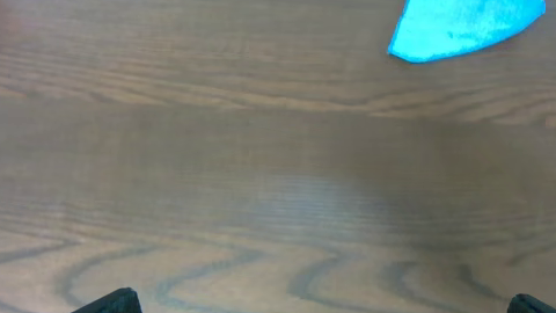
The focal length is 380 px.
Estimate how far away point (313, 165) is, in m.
0.434
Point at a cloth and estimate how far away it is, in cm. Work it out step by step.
Pixel: (466, 13)
Endpoints: (400, 20), (534, 20)
Size in the image = 534 - 400 = 134 px
True size ≈ 18.0 cm
Depth = focal length * true size / size in the image = 380 * 18.0 / 134 = 51.0 cm
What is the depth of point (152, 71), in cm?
48.4
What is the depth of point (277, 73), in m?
0.488
